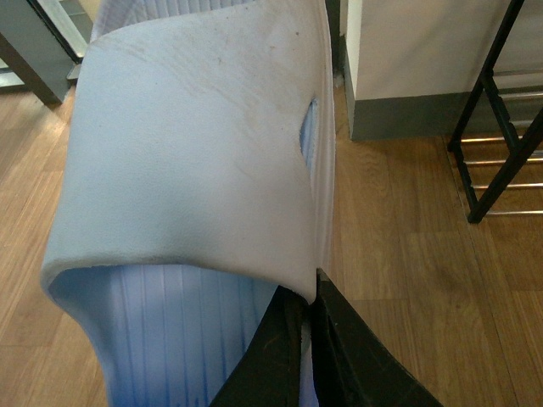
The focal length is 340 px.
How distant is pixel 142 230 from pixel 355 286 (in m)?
0.568

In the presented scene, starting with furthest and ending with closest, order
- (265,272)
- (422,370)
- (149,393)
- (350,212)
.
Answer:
(350,212) → (422,370) → (149,393) → (265,272)

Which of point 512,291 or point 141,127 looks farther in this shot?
point 512,291

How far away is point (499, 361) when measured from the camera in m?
0.495

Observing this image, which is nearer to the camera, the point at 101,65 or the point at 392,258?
the point at 101,65

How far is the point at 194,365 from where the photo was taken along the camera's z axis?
121 mm

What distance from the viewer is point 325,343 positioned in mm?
71

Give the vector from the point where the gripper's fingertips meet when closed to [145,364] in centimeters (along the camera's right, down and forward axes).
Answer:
(-5.4, 3.5, 1.9)

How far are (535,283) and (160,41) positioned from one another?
26.21 inches

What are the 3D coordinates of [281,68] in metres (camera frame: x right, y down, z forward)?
(0.003, -0.039, 0.094)

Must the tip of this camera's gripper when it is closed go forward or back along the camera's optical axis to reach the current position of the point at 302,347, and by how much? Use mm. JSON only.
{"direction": "back", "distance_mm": 22}

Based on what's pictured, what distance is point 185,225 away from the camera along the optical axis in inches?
2.66

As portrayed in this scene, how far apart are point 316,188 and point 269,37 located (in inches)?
1.76

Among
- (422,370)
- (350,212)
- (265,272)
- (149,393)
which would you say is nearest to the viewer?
(265,272)

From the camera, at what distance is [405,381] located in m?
0.060

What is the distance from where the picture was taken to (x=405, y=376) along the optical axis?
2.47 inches

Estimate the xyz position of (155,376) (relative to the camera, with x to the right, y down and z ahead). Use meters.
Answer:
(-0.041, 0.060, 0.120)

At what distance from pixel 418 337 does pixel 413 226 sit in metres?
0.201

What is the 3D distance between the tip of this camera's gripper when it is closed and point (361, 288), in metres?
0.522

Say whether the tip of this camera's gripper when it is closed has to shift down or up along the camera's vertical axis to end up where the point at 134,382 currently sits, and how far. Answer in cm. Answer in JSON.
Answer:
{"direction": "down", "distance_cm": 4.1}

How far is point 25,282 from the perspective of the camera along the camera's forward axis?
731 millimetres

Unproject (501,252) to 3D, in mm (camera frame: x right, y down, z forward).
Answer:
(398, 76, 580)

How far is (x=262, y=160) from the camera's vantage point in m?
0.080

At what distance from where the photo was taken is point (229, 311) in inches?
4.96

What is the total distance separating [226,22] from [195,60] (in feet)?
0.053

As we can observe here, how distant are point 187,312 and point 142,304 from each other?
1.7 cm

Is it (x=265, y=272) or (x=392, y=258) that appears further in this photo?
(x=392, y=258)
